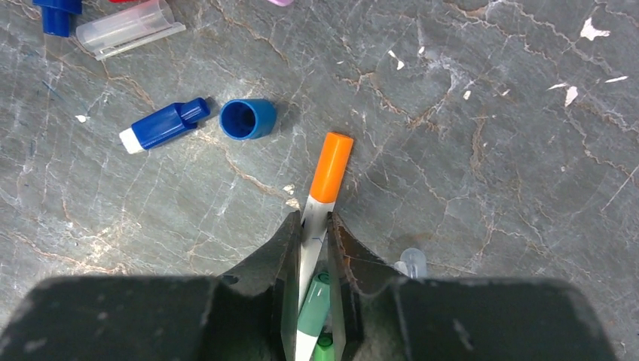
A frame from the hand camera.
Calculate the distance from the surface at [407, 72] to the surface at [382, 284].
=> about 100 mm
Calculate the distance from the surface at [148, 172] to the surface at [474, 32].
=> about 161 mm
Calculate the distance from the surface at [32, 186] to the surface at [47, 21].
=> about 84 mm
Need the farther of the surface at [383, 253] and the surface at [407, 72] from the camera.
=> the surface at [383, 253]
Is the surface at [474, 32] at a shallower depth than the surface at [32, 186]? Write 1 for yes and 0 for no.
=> 1
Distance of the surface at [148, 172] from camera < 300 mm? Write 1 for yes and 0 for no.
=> 1
